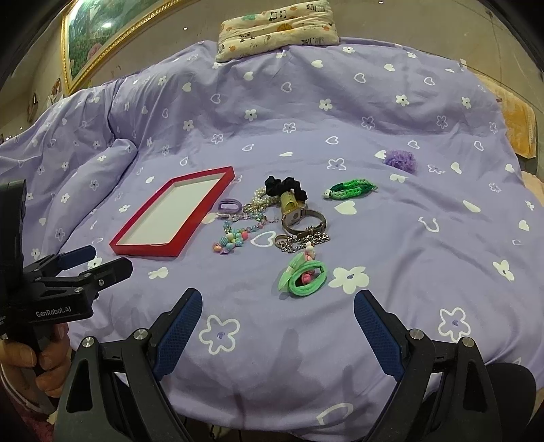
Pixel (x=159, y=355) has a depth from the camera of 6.0 cm.
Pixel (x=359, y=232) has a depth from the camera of 27.1 cm.
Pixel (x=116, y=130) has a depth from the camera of 72.8 cm.
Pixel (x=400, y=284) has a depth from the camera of 19.0 cm.
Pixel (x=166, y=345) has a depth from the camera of 6.6 cm.
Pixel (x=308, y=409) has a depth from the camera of 12.9 cm.
